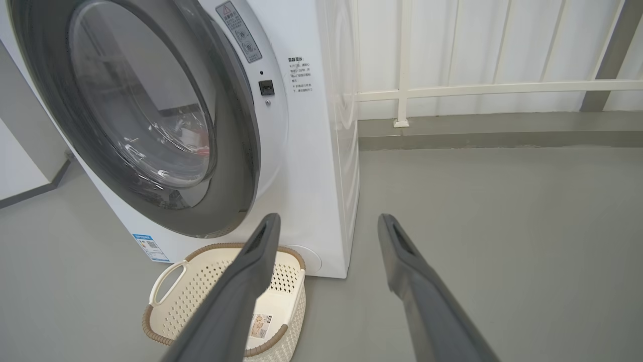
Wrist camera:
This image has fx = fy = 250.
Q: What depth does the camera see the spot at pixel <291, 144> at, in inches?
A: The camera is 16.1 inches from the spot at pixel <291, 144>.
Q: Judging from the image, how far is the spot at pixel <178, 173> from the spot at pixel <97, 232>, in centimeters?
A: Around 75.8 centimeters.
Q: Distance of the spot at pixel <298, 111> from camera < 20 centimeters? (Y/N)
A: N
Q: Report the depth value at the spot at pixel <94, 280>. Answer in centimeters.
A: It's roughly 73.0 centimeters from the lens.
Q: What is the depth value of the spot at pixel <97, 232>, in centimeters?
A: Somewhere near 94.5 centimeters.
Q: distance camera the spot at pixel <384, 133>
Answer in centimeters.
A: Depth: 117.0 centimeters.
